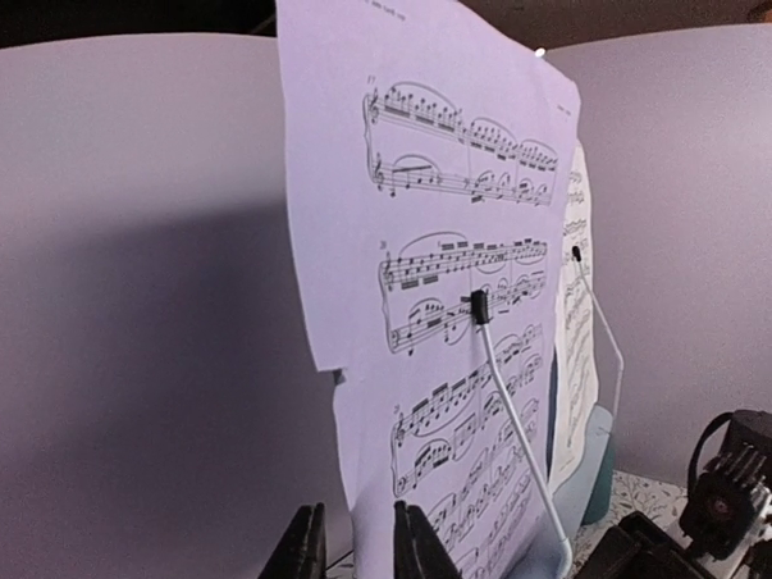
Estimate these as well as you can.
Query: Tell me how much farther the gripper must advance to line up with the sheet-music page at 432,128.
A: 3.2 inches
B: 1.6 inches
C: 0.4 inches
D: 0.8 inches
Result: A
Query: In this wrist-cam shot, should you move up or down to point straight at the sheet-music page at 432,128?
A: down
B: up
Result: B
Query: Quick one: is the sheet-music page at 432,128 leftward of the tool tip?
A: Yes
B: No
Result: B
